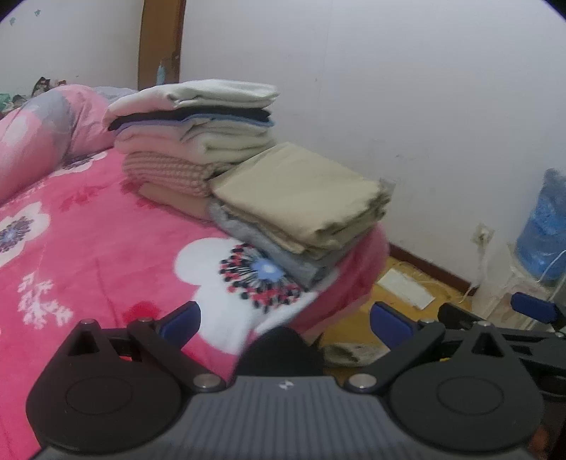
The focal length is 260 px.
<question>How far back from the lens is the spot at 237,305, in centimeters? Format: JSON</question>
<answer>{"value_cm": 31.7}</answer>
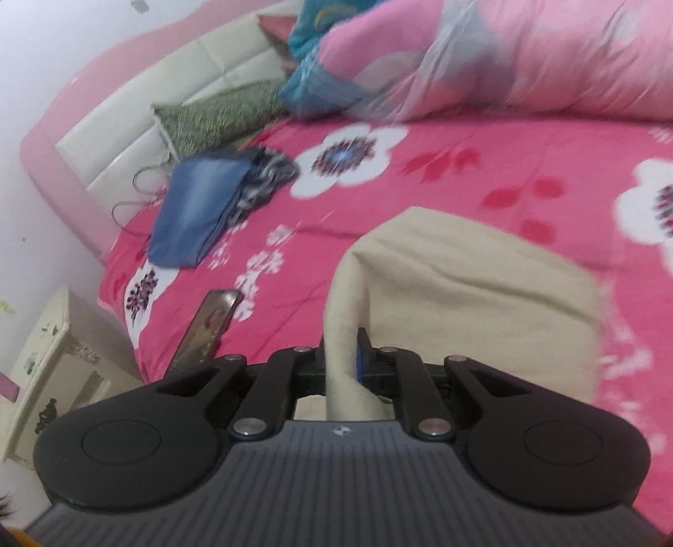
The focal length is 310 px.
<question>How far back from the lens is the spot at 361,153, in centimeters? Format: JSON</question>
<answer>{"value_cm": 57.5}</answer>
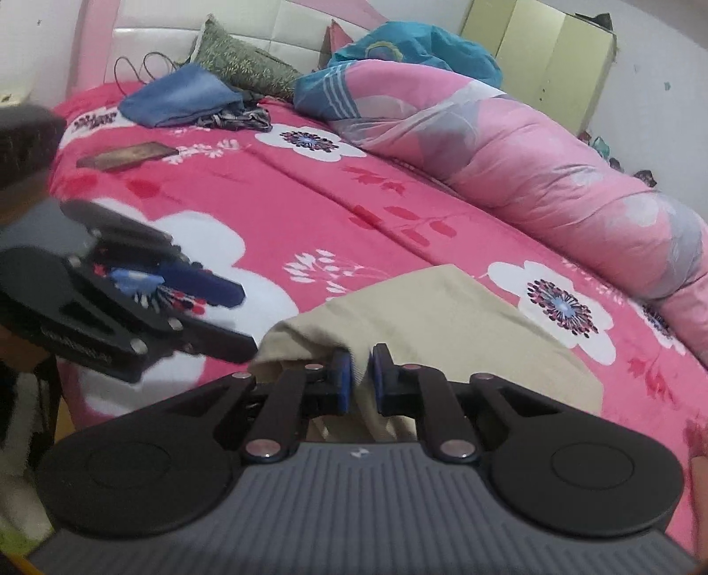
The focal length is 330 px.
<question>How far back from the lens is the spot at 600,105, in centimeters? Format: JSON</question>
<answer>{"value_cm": 175.7}</answer>
